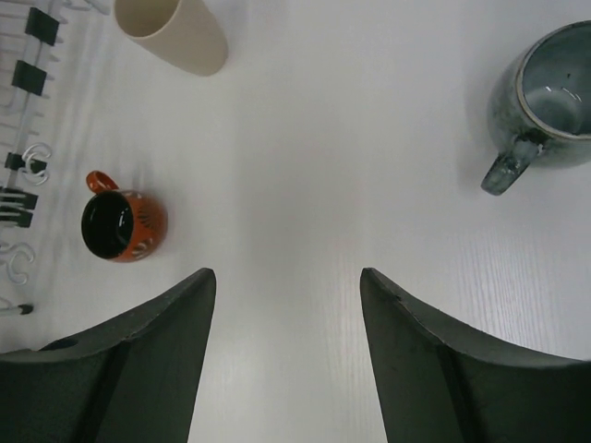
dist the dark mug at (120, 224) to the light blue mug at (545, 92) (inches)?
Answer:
17.6 inches
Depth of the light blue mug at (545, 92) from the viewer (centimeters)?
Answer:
30.4 centimeters
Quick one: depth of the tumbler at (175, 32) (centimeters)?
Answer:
33.0 centimeters
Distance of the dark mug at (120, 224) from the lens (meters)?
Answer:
0.421 meters
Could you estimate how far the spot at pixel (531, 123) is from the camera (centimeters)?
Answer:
24.2 centimeters
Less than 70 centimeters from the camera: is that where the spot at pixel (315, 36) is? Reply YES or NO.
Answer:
YES
